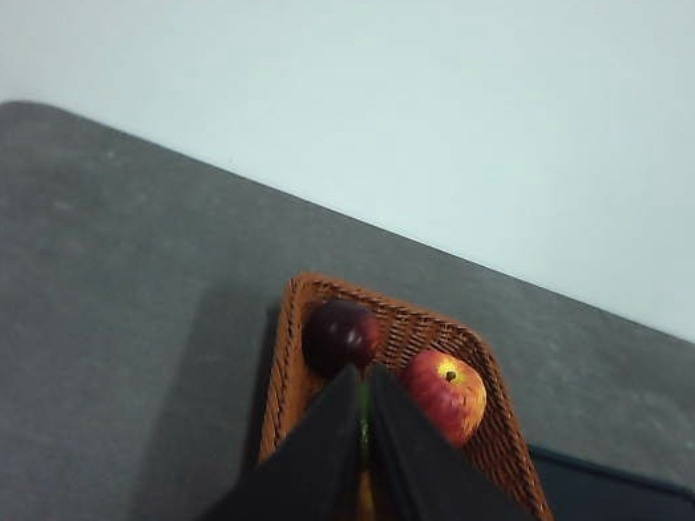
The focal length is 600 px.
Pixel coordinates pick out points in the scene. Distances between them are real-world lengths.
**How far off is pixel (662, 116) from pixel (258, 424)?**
636 millimeters or so.

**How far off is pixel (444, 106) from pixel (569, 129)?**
165 millimeters or so.

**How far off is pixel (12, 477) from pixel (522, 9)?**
661 millimeters or so.

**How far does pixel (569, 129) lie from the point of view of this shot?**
It's 760 millimeters away.

